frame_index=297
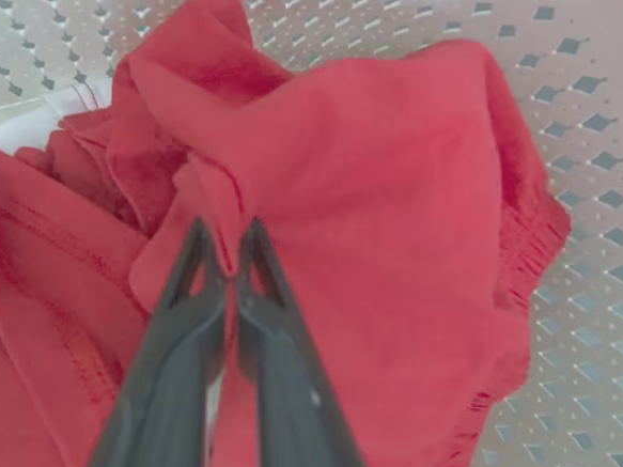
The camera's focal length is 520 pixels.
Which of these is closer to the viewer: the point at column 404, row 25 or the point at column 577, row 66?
The point at column 577, row 66
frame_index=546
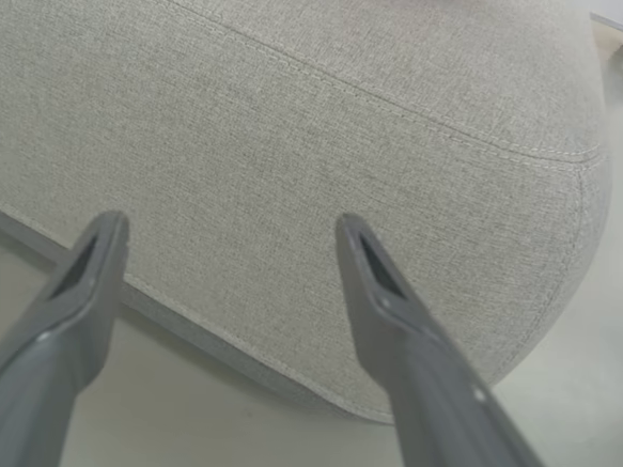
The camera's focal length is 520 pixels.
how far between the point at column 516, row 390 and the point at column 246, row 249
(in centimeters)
41.1 centimetres
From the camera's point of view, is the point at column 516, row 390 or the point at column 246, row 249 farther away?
The point at column 516, row 390
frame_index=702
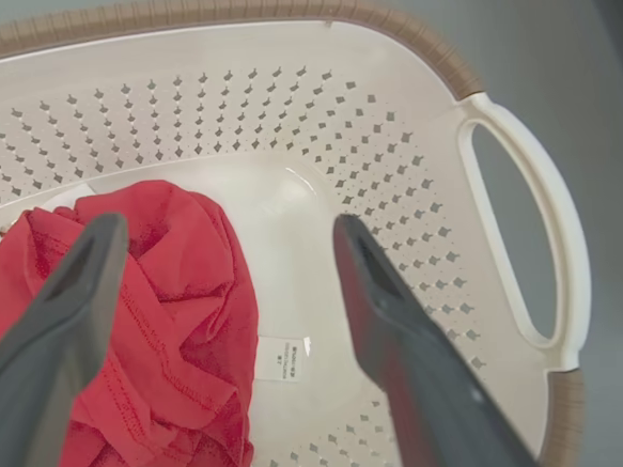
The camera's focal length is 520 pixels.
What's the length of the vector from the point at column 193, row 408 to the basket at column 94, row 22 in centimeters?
17.6 centimetres
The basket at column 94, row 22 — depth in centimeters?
20.8 centimetres
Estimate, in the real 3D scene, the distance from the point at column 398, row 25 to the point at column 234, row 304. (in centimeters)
15.6 centimetres
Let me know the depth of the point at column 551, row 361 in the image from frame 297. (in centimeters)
20.8 centimetres
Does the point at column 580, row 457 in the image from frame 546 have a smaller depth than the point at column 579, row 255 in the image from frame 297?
No
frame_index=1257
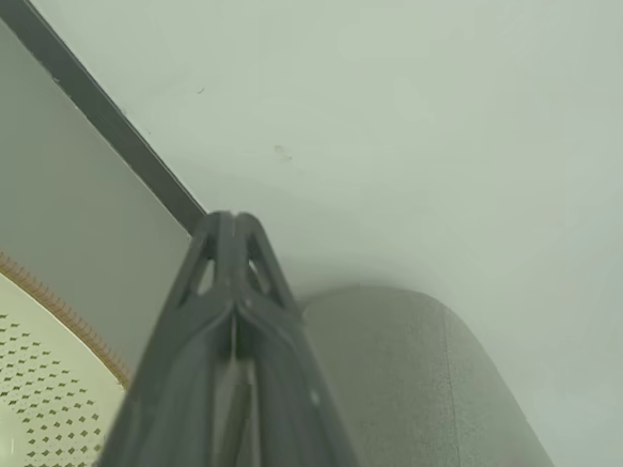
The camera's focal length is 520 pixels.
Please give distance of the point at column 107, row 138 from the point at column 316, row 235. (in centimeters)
34.0 centimetres
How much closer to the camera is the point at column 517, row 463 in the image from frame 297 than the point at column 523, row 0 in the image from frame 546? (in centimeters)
21.1 centimetres
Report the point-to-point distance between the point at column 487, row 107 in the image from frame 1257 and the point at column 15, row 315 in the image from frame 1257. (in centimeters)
54.9 centimetres
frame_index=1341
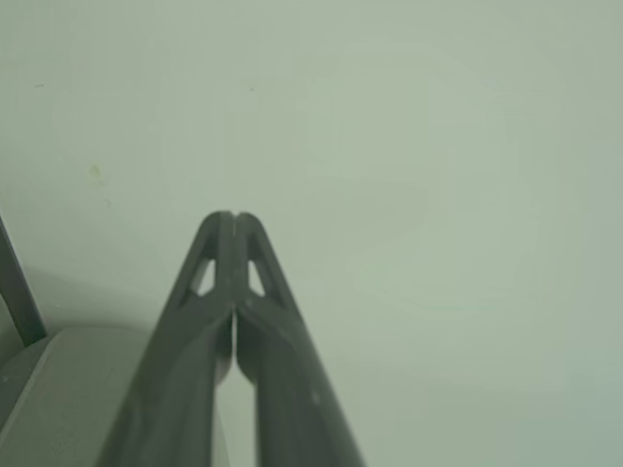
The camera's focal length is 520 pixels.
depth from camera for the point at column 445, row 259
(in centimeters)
75.0 centimetres
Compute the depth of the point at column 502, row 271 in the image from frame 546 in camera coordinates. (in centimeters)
32.1 centimetres
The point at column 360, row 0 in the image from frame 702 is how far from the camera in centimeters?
24.4 centimetres
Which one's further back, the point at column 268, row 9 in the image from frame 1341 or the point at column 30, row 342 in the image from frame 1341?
The point at column 30, row 342 in the image from frame 1341
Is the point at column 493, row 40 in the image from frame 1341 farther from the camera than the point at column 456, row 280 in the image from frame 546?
Yes
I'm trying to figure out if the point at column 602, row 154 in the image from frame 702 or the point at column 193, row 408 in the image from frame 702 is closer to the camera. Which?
The point at column 193, row 408 in the image from frame 702
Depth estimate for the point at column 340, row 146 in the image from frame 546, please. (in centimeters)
30.2 centimetres
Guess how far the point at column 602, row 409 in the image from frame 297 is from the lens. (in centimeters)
19.4 centimetres
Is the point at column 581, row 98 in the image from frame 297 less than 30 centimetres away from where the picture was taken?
Yes
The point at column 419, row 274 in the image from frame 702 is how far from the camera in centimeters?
29.3 centimetres
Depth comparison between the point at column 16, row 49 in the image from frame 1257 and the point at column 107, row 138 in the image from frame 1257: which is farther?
The point at column 107, row 138 in the image from frame 1257
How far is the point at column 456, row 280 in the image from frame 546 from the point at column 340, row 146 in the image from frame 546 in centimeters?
10.5 centimetres
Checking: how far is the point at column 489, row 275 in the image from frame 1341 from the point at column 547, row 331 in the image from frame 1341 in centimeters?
14.5 centimetres
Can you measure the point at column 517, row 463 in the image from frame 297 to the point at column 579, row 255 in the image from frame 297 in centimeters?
8.1 centimetres
